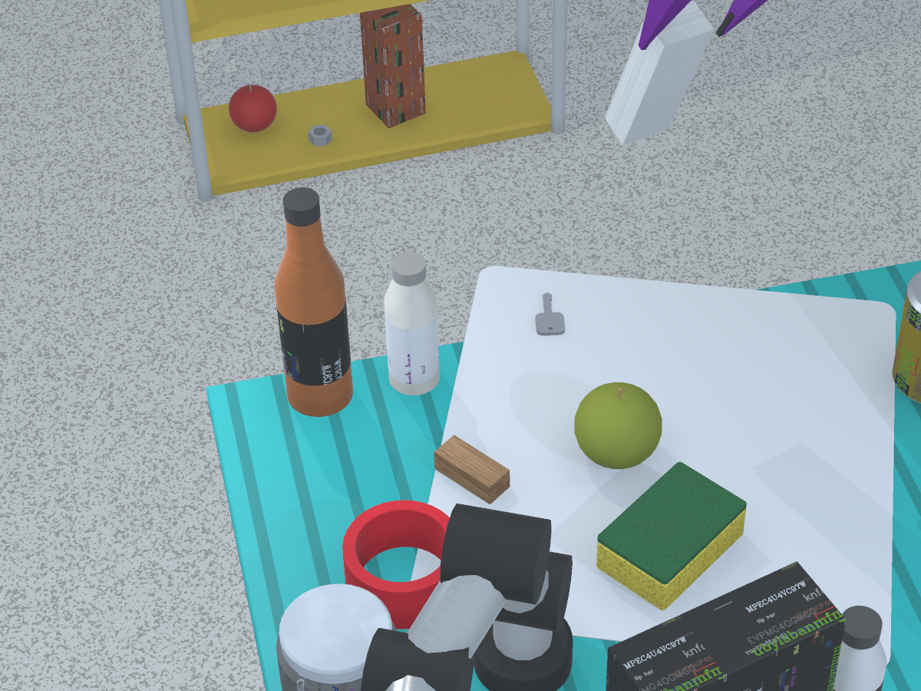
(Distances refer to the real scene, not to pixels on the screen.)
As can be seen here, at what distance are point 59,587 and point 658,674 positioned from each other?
1439 millimetres

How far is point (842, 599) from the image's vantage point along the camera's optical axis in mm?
1697

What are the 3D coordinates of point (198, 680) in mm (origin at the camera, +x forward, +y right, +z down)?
(2569, -325, 415)

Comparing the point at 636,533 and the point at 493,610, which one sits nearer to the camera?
the point at 493,610

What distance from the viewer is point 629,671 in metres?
1.400

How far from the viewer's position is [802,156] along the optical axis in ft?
10.688

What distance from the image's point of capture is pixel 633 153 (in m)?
3.272

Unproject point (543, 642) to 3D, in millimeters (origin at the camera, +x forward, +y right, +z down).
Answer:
(1610, 64, 230)

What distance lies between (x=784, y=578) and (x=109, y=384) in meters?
1.653

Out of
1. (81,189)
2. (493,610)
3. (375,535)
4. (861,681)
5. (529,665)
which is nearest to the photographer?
(493,610)

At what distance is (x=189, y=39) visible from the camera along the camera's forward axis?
299.7 centimetres

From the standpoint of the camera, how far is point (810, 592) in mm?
1444

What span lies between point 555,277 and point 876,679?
59.2 cm

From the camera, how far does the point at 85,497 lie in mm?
2786

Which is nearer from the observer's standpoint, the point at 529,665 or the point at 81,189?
the point at 529,665

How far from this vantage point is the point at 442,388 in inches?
73.89

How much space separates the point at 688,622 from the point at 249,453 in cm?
53.3

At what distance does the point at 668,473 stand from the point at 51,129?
6.108ft

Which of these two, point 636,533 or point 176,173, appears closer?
point 636,533

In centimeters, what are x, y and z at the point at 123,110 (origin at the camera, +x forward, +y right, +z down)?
(337.5, -54.8, -38.3)

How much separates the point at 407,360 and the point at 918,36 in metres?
1.899

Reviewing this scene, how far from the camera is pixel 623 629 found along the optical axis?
168.0 cm

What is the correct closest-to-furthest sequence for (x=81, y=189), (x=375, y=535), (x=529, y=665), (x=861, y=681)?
1. (x=861, y=681)
2. (x=529, y=665)
3. (x=375, y=535)
4. (x=81, y=189)
